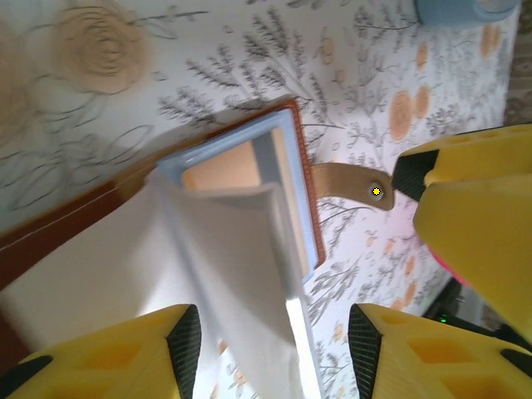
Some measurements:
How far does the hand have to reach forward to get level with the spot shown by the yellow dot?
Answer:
82 mm
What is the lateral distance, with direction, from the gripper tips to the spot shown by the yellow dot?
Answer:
53 mm to the right
